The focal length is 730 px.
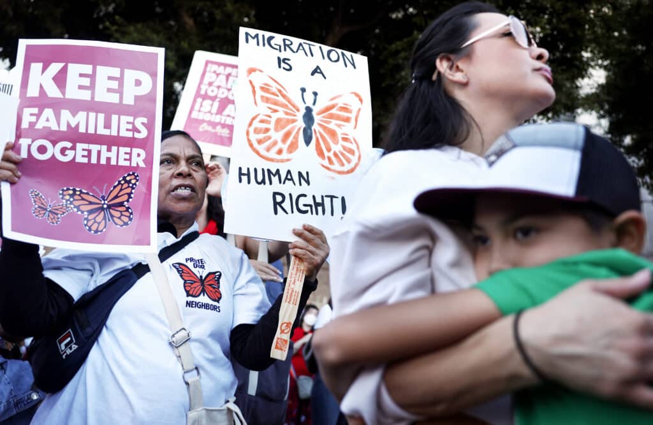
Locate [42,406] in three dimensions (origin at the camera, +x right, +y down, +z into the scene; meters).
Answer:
(-1.07, 0.73, 2.77)

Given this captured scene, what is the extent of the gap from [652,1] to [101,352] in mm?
15040

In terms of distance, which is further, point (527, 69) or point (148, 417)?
point (148, 417)

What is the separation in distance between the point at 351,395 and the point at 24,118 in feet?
6.29

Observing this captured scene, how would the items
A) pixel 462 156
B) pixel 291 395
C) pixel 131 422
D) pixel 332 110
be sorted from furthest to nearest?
pixel 291 395 → pixel 332 110 → pixel 131 422 → pixel 462 156

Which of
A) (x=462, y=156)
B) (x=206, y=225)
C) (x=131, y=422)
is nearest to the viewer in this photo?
(x=462, y=156)

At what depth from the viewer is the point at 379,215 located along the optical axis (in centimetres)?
142

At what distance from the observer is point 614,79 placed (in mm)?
16328

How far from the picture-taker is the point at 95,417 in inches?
102

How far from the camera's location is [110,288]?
279 cm

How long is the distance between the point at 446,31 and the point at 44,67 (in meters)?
1.63

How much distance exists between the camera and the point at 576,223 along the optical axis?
1.26 metres

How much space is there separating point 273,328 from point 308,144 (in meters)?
0.77

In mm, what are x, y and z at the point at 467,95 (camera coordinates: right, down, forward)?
(362, -299, 1880)

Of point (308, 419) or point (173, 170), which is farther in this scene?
point (308, 419)

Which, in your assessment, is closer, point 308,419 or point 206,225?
point 206,225

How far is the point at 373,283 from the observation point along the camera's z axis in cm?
142

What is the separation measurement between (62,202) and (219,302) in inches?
27.9

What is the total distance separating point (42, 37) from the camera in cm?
1169

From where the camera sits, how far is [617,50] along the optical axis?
1372 centimetres

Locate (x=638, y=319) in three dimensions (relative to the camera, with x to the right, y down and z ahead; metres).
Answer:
(0.47, 0.16, 1.10)

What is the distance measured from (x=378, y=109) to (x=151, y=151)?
9055mm

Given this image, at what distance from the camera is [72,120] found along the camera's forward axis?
2811 millimetres
